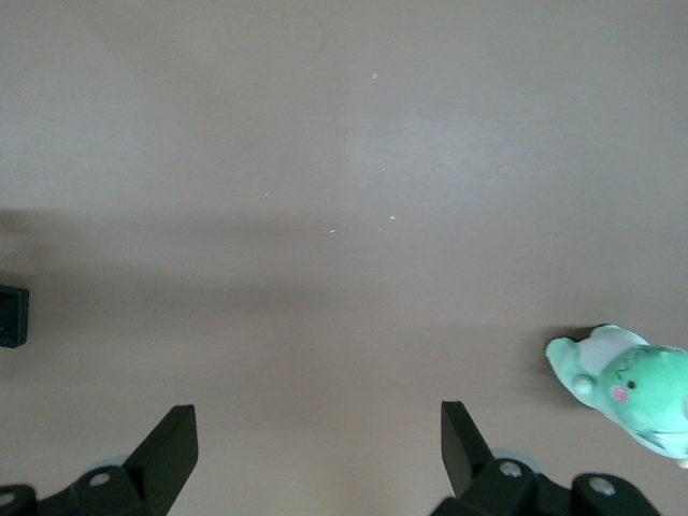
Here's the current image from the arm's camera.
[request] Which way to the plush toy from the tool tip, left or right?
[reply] right
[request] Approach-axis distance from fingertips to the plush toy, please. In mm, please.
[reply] 248
